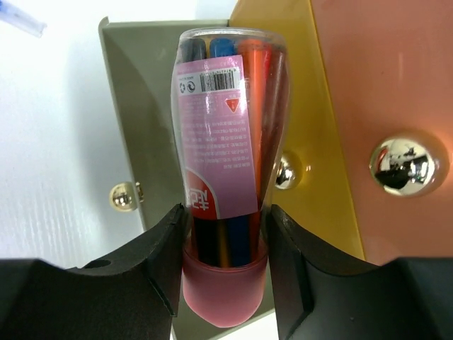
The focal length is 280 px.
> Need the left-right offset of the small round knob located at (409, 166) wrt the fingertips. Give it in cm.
5.9 centimetres right or so.
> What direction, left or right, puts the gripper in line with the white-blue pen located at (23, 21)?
Going by the photo, left.
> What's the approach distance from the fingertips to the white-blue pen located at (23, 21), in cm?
It's 16.9 centimetres.
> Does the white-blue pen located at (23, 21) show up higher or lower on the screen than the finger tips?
The white-blue pen located at (23, 21) is higher in the frame.
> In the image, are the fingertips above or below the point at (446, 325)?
The fingertips appear above the point at (446, 325) in the image.
